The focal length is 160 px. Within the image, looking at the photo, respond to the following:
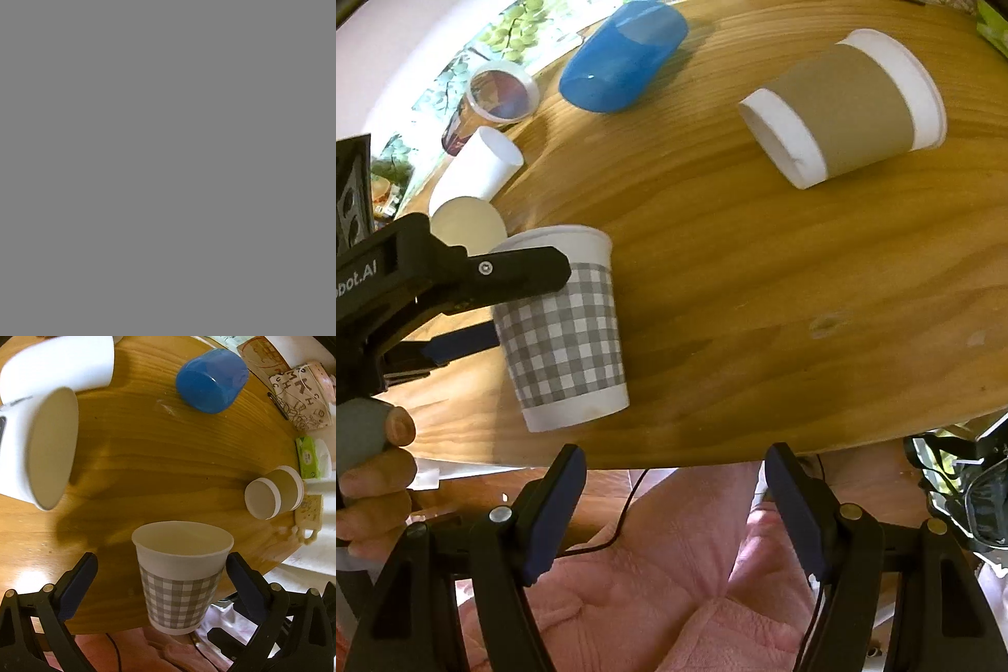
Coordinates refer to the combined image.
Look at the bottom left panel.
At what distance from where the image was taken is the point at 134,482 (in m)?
0.128

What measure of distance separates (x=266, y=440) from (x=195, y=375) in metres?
0.201

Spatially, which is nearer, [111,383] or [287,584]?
[111,383]

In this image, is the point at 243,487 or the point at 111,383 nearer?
the point at 111,383

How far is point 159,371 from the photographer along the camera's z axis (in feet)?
0.445

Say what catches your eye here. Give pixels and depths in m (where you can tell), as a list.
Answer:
- patterned bag (300, 400)
- round wooden table (139, 452): 0.130 m
- grey-checked paper cup (178, 576): 0.081 m

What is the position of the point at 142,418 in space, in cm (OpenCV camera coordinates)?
(-2.2, -7.8, 13.0)

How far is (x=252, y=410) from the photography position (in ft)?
0.721

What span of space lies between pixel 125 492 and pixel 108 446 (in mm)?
41

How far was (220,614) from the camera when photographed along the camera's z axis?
82.6cm

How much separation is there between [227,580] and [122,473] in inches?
7.17

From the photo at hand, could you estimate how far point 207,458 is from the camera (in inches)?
6.45

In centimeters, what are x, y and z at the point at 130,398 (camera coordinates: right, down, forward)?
(-3.4, -10.0, 12.3)

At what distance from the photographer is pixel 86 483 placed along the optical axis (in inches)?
4.34

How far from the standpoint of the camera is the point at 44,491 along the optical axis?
0.207 feet

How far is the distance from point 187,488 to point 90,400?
0.405ft

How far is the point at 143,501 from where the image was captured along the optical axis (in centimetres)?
13.2
